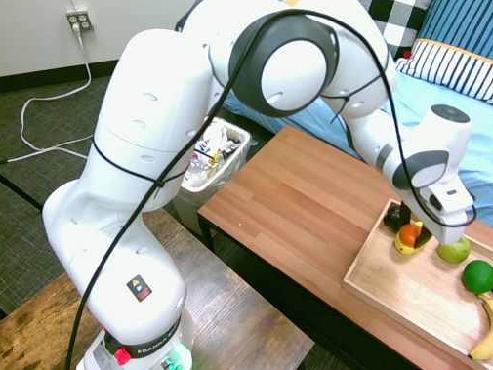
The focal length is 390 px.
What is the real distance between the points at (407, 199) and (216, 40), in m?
0.618
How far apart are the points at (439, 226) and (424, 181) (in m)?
0.140
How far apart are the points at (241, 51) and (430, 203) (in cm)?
55.8
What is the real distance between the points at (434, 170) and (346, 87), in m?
0.290
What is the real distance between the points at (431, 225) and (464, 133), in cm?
20.8
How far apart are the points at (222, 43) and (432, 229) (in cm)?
60.7
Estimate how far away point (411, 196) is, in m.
0.824
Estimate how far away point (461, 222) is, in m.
0.726
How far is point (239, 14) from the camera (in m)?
0.387
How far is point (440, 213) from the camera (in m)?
0.724
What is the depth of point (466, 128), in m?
0.669
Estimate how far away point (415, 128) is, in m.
0.674
